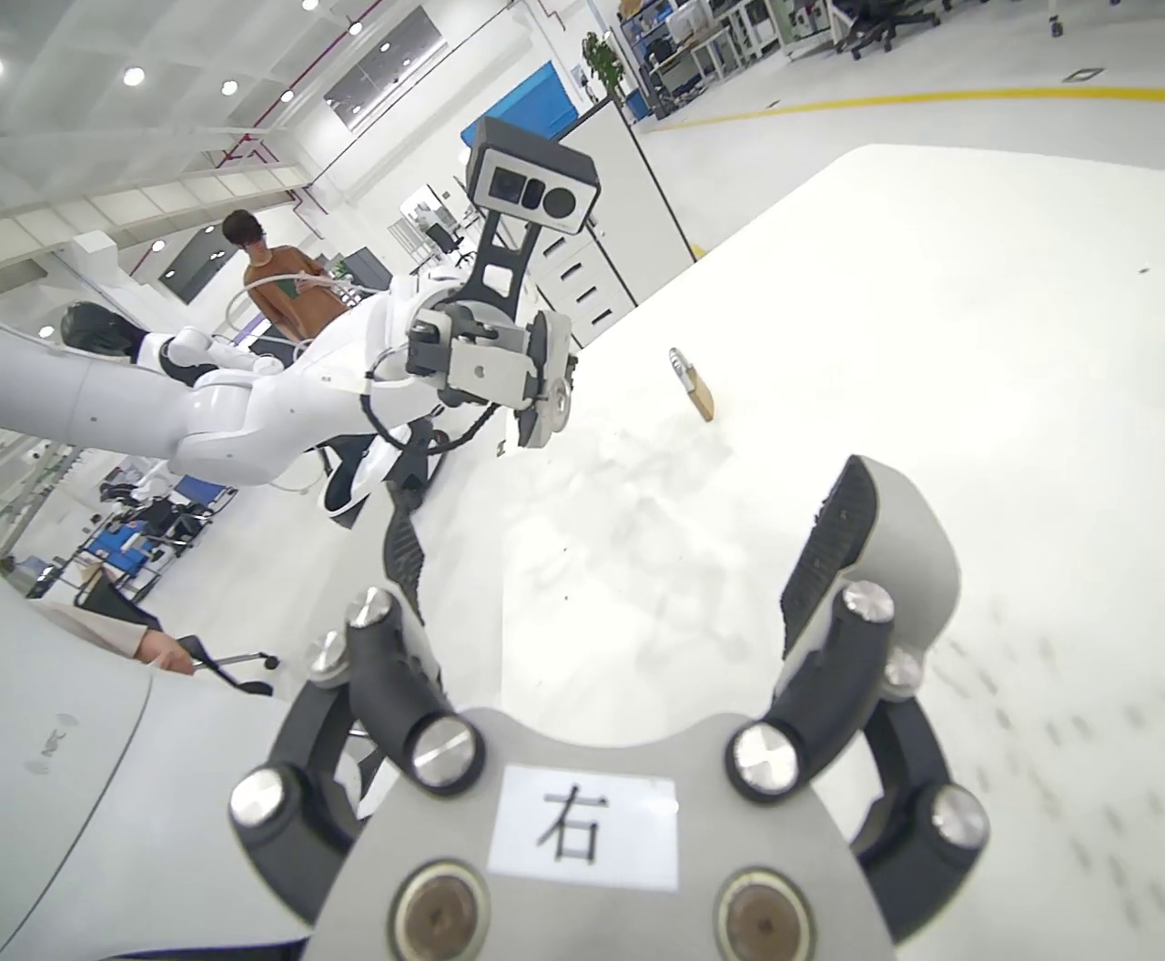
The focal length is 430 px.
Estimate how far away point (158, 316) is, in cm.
418.7
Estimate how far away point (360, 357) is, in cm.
36.3
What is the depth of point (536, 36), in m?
5.026
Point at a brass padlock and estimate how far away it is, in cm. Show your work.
Position in the image: (696, 390)
Edge pixels: (670, 348), (714, 416)
Apparent size = √((714 − 670)² + (416 − 348)²) = 81 px
Physical size ≈ 6.9 cm
Distance = focal length × physical size / apparent size = 430 × 6.9 / 81 = 36.6 cm
